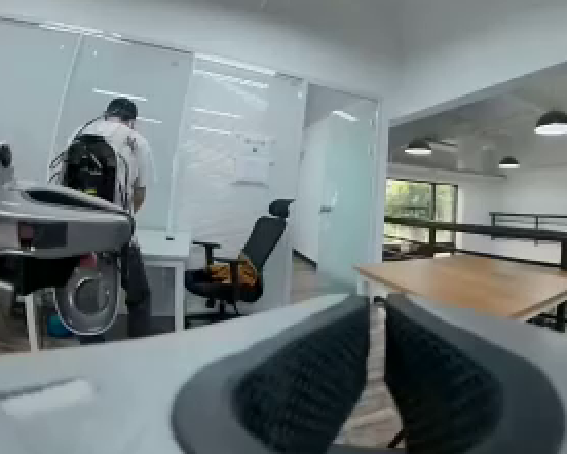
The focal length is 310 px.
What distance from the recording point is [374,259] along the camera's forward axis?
11.614ft

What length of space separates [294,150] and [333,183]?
1.12 m

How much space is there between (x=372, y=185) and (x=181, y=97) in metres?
2.25

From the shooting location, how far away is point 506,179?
649.8 cm

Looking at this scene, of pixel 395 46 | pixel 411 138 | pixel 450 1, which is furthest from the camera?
pixel 411 138

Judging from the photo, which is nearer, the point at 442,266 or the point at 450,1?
the point at 442,266

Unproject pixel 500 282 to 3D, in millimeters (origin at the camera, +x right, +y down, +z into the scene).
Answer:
(1077, 347, 1365)

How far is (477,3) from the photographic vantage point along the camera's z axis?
1.97 metres

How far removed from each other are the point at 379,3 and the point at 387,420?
167.32 inches

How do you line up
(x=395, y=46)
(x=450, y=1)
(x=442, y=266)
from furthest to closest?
(x=395, y=46) → (x=450, y=1) → (x=442, y=266)

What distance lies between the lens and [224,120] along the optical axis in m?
2.95

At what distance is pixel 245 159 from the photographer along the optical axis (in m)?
3.02

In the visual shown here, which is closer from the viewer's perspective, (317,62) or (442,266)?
(442,266)

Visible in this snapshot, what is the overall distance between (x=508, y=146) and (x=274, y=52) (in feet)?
20.73

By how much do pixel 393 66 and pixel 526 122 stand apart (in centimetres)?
491.9

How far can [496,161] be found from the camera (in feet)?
20.03

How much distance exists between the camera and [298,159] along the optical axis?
315.1 centimetres

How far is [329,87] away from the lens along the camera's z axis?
3.14 meters

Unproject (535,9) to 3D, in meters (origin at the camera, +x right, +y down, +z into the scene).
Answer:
(1.842, -1.599, 1.410)

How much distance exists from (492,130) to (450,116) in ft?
3.90

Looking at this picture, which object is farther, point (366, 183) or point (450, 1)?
point (366, 183)

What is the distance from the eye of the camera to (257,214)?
3102 millimetres

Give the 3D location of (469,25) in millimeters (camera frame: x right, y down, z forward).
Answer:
(1681, -1866, 2110)
